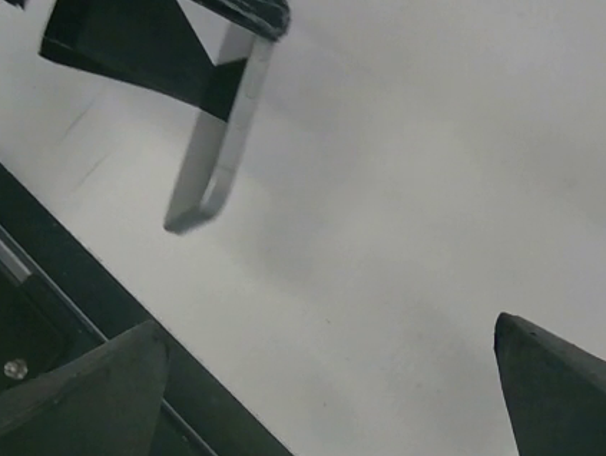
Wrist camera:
Between the point at (543, 233) and the point at (474, 139), how far is it in cm? Just the number.
Answer:
7.2
Which of the point at (108, 171) and the point at (159, 363) is at the greater distance from the camera?
Answer:
point at (108, 171)
What is the distance between the camera and the point at (543, 233) in cm? Just the number.
Answer:
31.8
How much distance separates the camera from the point at (131, 410) in cm? Just the number.
Answer:
12.4
Looking at this photo, is the point at (37, 432) or the point at (205, 407) farther from where the picture was taken?
Answer:
point at (205, 407)
how far between the point at (108, 171) and the point at (131, 410)
[cm] Just the number.
Answer:
31.5
the depth at the point at (474, 139) in cm? Just the number.
Answer:
34.6
